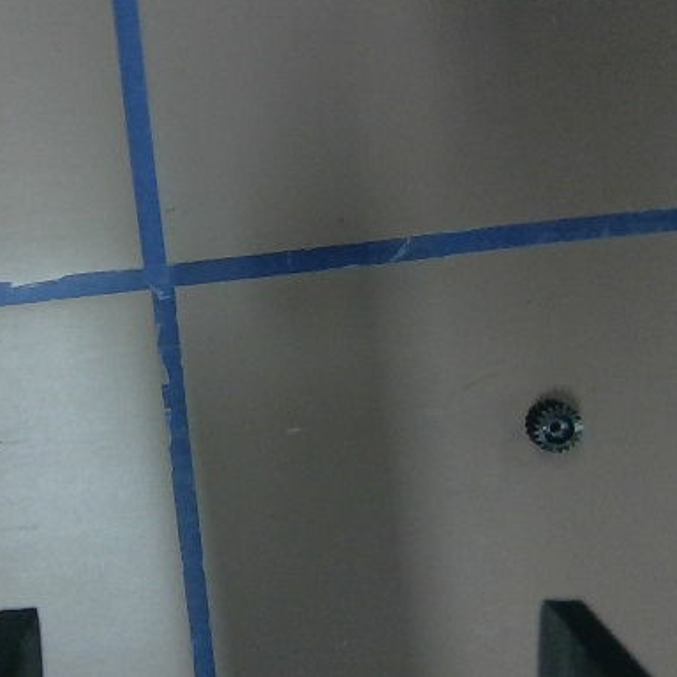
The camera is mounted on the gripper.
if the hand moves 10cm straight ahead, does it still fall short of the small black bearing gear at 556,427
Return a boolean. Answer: true
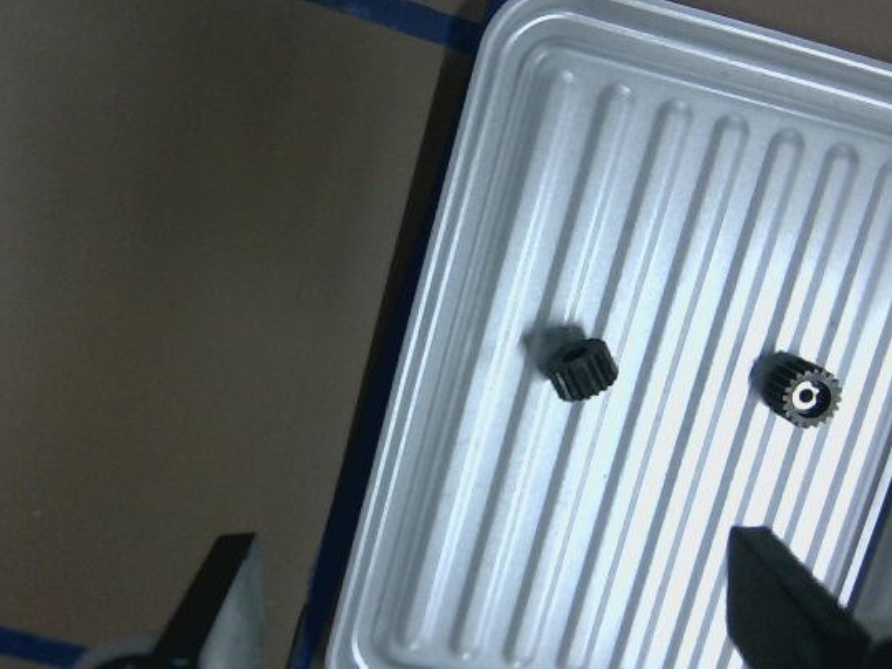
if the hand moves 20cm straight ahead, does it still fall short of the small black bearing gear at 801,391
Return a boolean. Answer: false
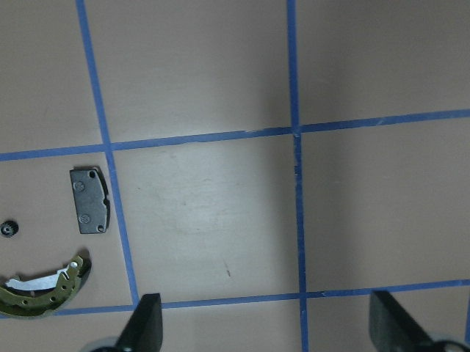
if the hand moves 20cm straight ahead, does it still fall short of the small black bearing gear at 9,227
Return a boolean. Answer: true
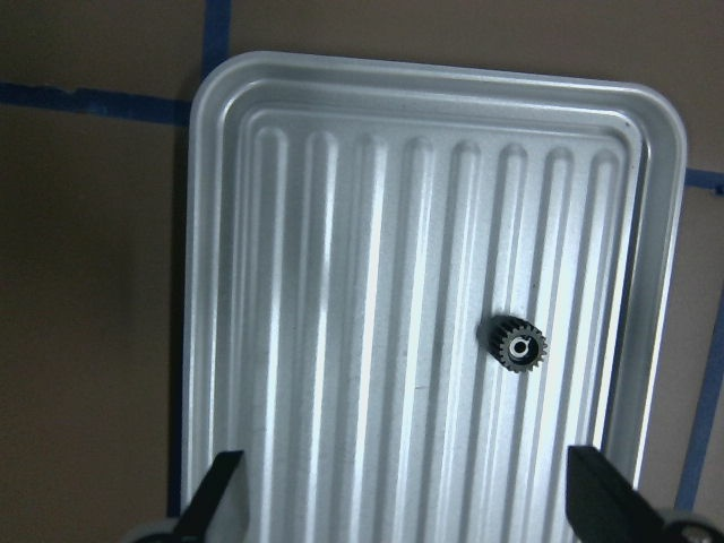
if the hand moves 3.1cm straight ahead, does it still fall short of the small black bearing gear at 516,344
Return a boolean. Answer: true
